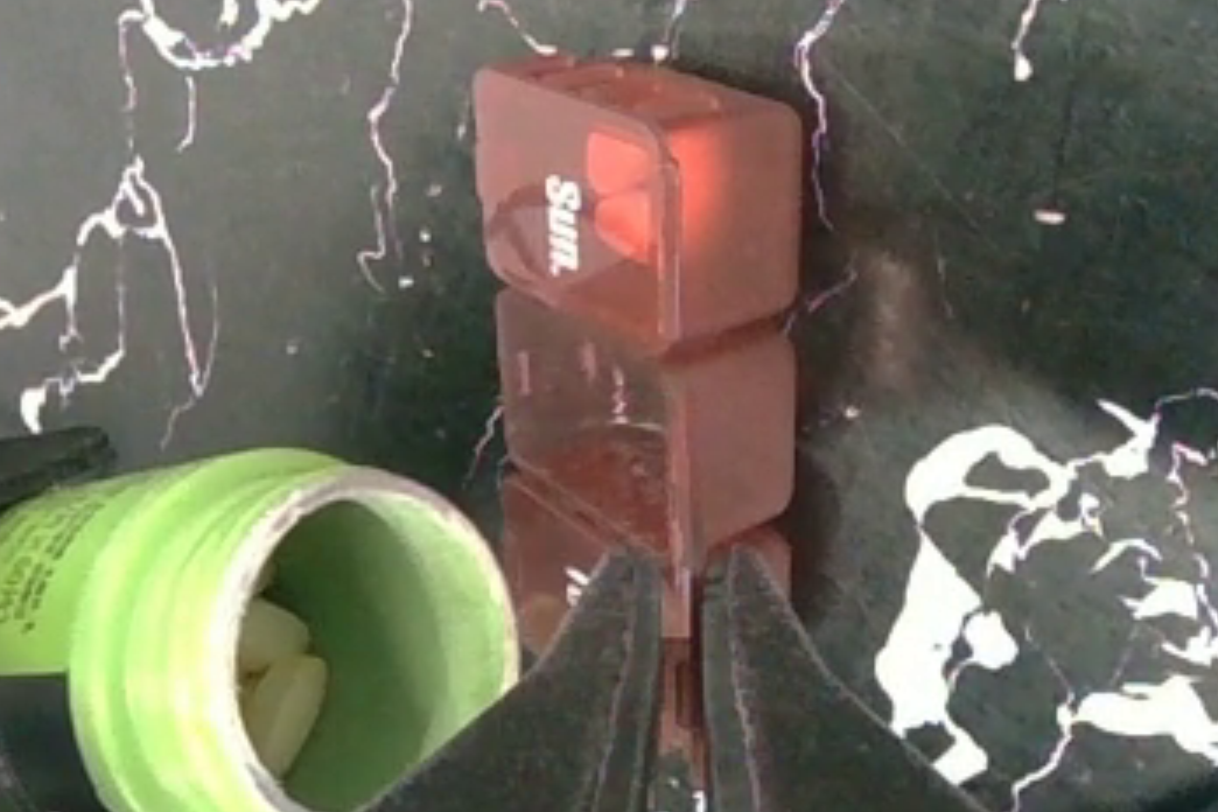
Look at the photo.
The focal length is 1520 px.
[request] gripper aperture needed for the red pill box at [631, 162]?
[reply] 3.9 centimetres
